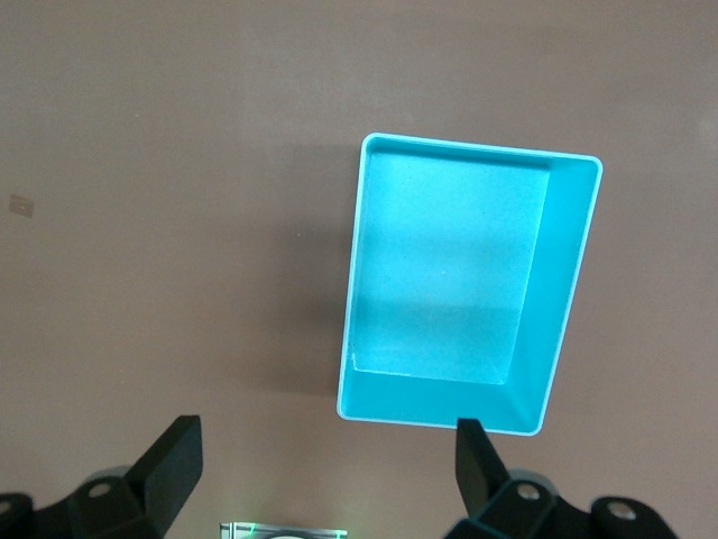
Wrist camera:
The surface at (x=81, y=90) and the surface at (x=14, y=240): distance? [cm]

Approx. 21.7cm.

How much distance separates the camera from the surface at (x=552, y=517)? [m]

Approx. 0.098m.

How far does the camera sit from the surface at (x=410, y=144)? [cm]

Approx. 47.1cm.

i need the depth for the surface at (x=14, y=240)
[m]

Approx. 0.557m.

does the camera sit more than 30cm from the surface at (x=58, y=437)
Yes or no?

Yes.

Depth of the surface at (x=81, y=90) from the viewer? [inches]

Approx. 20.0in.

